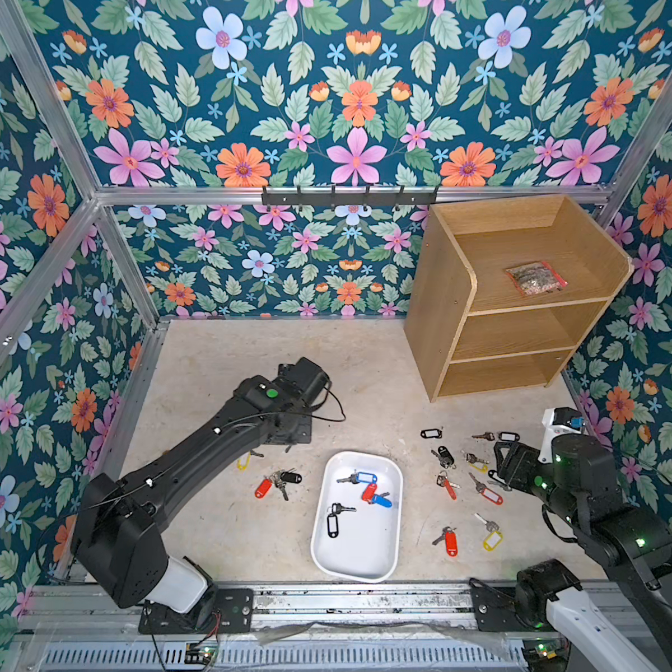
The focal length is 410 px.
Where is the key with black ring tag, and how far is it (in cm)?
(446, 460), 93.8 cm
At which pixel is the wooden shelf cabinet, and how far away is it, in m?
(466, 322), 0.814 m
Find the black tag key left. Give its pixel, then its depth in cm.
(280, 479), 90.9 cm
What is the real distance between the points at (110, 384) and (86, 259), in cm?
32.0
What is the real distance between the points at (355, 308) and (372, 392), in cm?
30.0
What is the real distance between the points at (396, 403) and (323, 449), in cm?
22.5
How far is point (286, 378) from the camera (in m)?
0.639
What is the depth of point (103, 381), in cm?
103.5
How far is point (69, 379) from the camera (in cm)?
90.3
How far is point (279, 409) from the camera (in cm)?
56.0
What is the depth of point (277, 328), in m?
1.214
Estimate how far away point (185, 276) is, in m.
1.156
